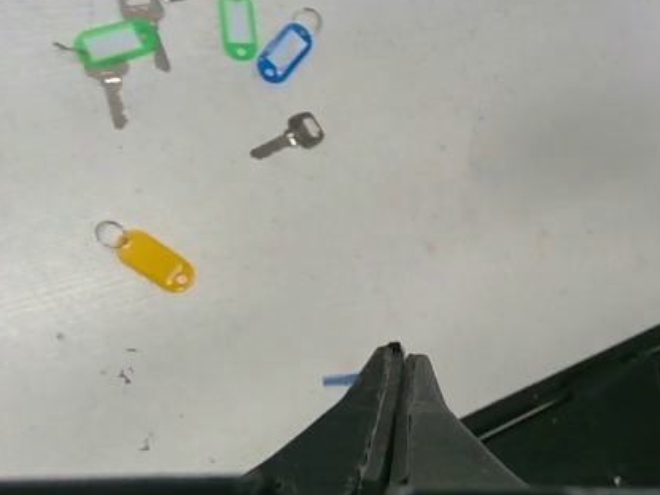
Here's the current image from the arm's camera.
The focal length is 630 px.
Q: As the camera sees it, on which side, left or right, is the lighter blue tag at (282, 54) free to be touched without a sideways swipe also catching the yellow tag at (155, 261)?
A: Right
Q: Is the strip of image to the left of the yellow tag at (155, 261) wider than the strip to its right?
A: No
